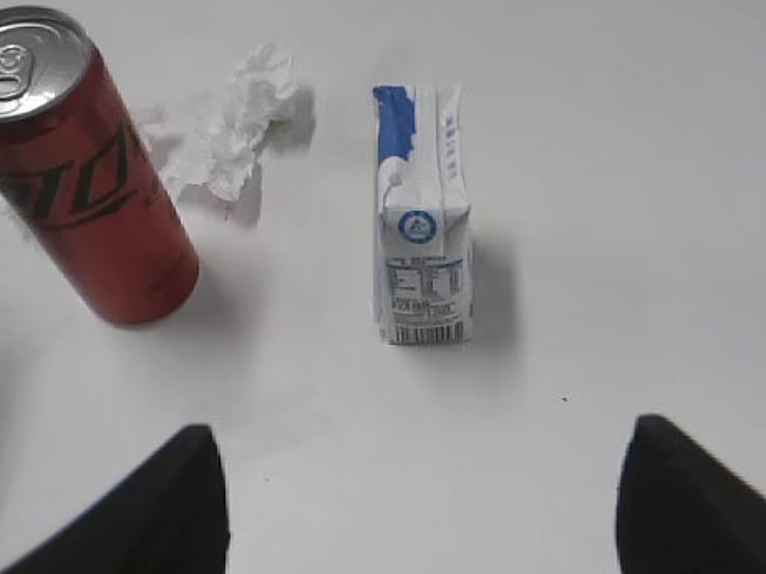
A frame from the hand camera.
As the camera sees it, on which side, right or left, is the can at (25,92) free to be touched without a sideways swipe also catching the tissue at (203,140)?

left

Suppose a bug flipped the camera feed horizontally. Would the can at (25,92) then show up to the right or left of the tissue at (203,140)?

right

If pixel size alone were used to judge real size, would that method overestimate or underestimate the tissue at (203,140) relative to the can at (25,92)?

underestimate

